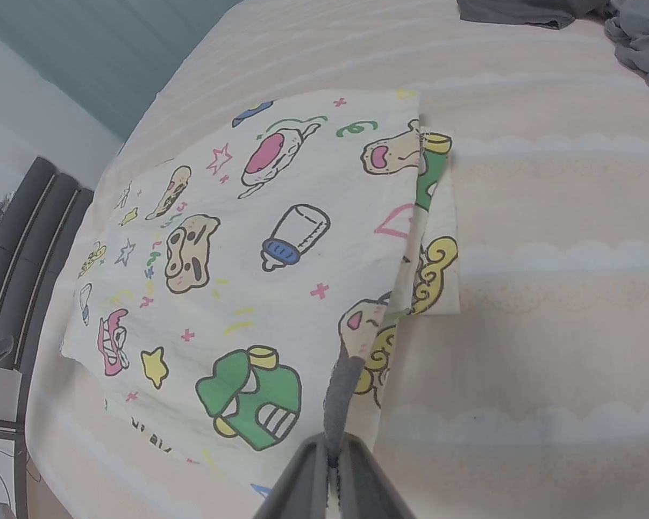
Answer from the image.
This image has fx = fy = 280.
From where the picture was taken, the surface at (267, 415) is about 90 mm away.
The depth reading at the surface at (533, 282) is 109 mm.
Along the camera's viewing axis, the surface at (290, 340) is 103 mm out.
